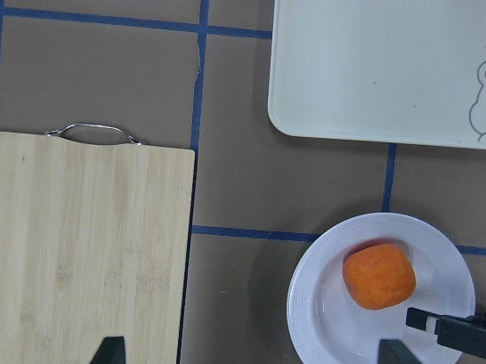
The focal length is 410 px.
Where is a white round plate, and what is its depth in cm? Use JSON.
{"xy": [336, 334], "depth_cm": 51.1}
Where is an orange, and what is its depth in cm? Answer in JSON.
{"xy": [379, 278], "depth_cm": 45.6}
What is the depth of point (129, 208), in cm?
50.2
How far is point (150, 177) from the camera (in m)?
0.499
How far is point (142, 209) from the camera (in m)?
0.502
